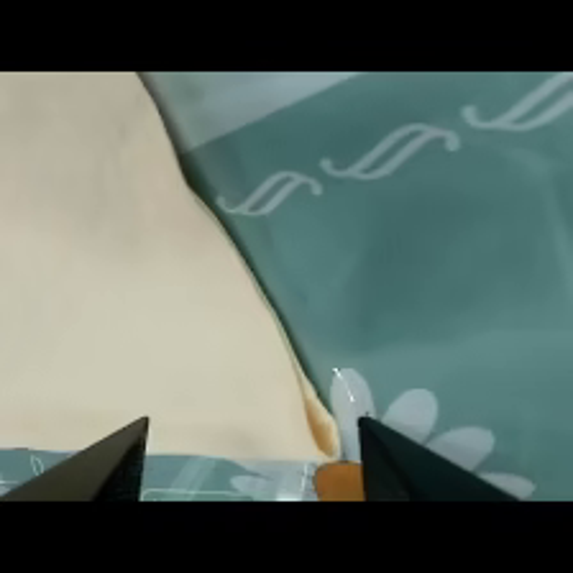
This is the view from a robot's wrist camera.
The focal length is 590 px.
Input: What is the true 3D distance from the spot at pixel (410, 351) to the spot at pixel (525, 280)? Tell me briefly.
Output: Best guess: 3.8 centimeters.
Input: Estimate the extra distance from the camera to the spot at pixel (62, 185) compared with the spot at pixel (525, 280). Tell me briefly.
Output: Around 5.5 centimeters, I think.
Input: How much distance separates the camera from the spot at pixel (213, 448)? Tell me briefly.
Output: Roughly 23.7 centimeters.
